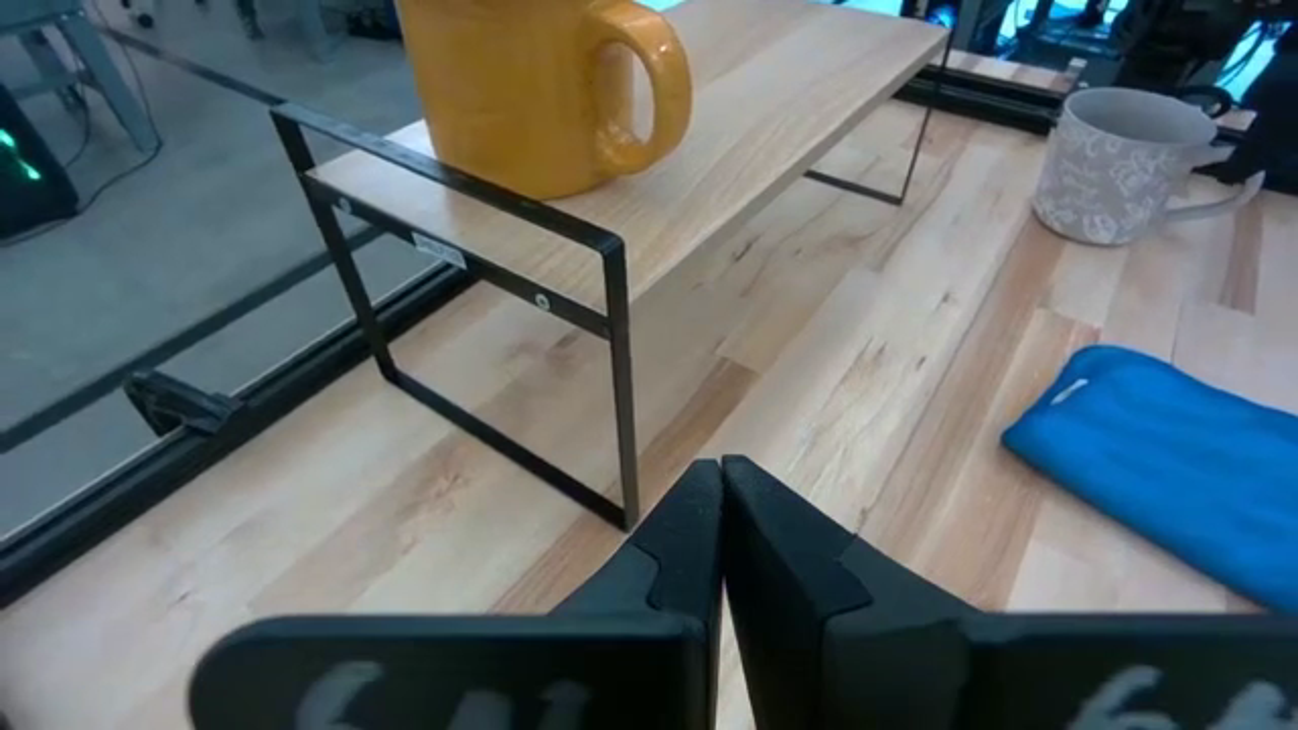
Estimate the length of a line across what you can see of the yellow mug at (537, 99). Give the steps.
Real span ≈ 11.7 cm
Opposite edges: (422, 99), (690, 99)
Apparent span = 690 − 422 = 268 px
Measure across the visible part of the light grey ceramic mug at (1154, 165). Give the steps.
Real span ≈ 10.9 cm
Opposite edges: (1135, 238), (1172, 97)
Apparent span = √((1172 − 1135)² + (238 − 97)²) = 146 px
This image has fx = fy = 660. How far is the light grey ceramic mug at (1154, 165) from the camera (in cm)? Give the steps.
Depth = focal length × real span / apparent span = 660 × 10.9 / 146 = 49.3 cm
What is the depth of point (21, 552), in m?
0.33
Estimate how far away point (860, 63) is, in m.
0.43
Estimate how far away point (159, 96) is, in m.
2.78
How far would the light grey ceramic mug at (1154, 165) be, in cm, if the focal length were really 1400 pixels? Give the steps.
Depth = focal length × real span / apparent span = 1400 × 10.9 / 146 = 104.5 cm
